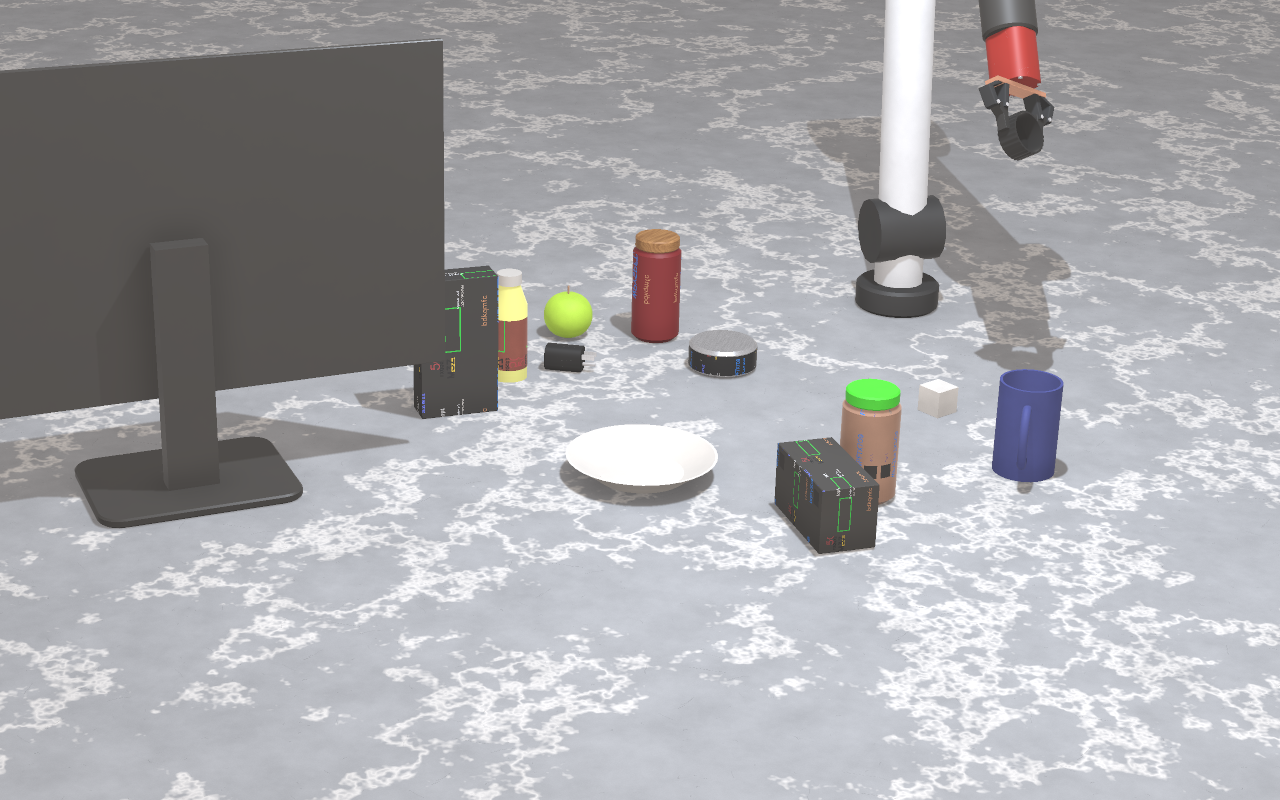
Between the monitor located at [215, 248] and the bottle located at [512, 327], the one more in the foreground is the monitor.
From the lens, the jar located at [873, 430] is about 2.41 m away.
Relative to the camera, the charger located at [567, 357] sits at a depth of 2.77 m.
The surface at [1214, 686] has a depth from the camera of 2.10 m.
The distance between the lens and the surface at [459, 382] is 2.64 m.
